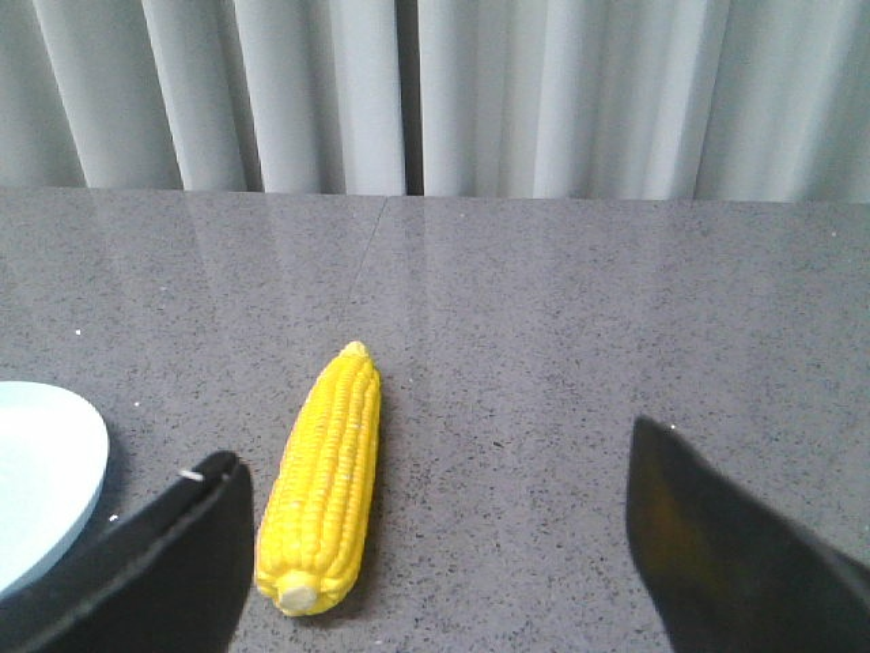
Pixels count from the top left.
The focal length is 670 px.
the corn @ 316,520 left-right relation to gripper: Left
Euclidean distance to the plate @ 52,431 from fingertips: 36.7 centimetres
the corn @ 316,520 along-axis distance ahead of gripper: 14.5 centimetres
